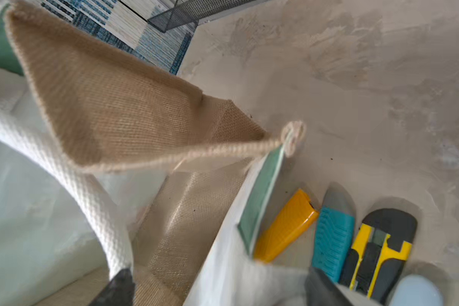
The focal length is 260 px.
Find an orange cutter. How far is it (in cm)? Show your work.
Position in the image: (285, 227)
Endpoints: (274, 220), (296, 239)
Apparent span = sqrt((296 - 274)^2 + (239 - 220)^2) = 29 px
Real span: about 3.1 cm
Distance = focal length * real span / apparent span = 260 * 3.1 / 29 = 27.8 cm
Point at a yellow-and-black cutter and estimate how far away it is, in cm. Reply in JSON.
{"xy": [381, 249], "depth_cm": 21.7}
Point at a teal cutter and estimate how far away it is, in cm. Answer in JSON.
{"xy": [333, 241], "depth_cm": 24.8}
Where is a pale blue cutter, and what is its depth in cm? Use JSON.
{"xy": [416, 304], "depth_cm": 19.0}
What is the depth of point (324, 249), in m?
0.252
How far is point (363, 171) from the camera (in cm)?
26.6
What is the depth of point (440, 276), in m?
0.199
